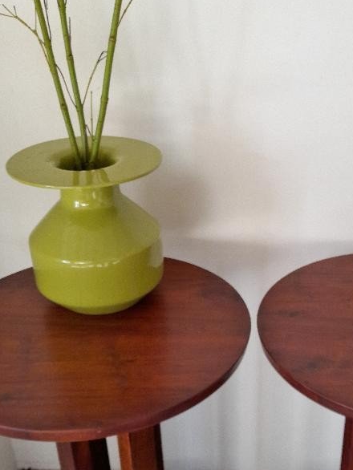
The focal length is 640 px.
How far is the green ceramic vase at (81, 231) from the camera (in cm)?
118.4
